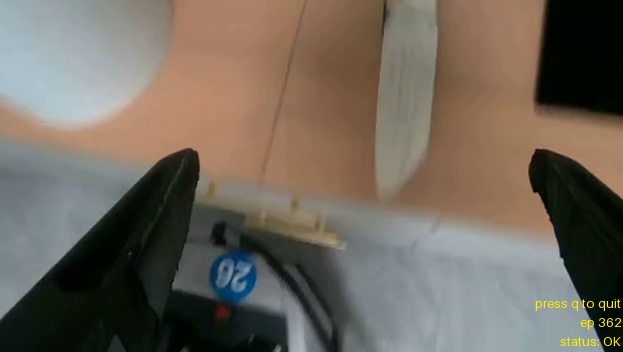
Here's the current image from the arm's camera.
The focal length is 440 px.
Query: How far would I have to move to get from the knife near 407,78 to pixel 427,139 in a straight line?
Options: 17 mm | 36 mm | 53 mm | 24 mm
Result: 53 mm
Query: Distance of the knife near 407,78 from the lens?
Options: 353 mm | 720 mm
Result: 353 mm
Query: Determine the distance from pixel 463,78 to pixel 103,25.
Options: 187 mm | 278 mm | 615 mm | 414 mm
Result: 278 mm
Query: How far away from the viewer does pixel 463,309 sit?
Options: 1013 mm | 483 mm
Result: 1013 mm
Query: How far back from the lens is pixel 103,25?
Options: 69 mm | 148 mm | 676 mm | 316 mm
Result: 316 mm
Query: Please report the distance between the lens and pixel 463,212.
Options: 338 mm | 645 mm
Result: 338 mm
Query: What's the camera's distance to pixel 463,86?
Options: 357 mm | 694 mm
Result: 357 mm
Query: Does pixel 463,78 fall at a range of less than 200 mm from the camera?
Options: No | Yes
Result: No
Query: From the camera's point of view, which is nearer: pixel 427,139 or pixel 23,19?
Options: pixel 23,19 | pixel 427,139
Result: pixel 23,19
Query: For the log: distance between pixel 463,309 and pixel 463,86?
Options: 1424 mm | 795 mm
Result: 795 mm
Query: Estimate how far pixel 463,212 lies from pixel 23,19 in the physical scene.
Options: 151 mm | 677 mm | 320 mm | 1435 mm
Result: 320 mm
